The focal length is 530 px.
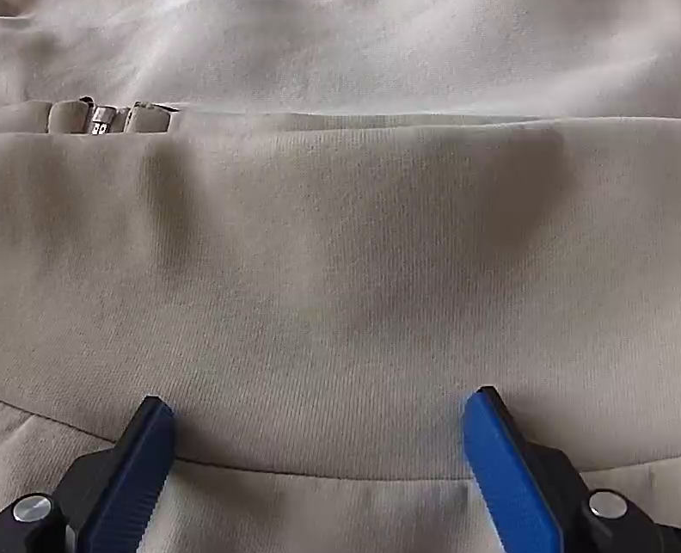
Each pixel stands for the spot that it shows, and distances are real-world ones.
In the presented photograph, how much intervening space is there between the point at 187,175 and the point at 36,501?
87 mm

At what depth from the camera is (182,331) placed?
126 mm

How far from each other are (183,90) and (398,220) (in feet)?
0.331

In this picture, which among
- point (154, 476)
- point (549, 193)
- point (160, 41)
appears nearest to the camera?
point (154, 476)

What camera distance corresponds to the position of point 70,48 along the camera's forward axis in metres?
0.197

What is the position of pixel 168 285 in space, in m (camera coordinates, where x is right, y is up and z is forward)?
(-0.043, -0.002, 0.129)

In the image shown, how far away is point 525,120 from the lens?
12.8 centimetres

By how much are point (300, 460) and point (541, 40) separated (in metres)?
0.148

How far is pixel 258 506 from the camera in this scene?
0.110 metres

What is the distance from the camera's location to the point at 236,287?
126 mm

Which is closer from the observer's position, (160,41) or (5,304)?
(5,304)

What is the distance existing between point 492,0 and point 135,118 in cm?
12.8

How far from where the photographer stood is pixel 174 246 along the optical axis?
12.9 cm

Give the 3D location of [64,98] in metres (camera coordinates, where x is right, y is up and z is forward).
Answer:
(-0.109, 0.071, 0.182)

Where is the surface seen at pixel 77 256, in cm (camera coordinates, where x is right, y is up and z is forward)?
(-7.2, 0.5, 13.3)

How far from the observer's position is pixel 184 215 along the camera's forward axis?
12.9 centimetres

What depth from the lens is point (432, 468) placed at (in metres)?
0.111

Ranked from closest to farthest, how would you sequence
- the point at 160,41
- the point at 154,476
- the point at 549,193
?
the point at 154,476, the point at 549,193, the point at 160,41

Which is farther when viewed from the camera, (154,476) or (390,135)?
(390,135)

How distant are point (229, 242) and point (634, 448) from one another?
0.360 feet

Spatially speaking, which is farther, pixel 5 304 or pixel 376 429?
pixel 5 304

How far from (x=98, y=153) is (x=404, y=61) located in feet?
0.339

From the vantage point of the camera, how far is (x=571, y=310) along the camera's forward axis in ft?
0.385
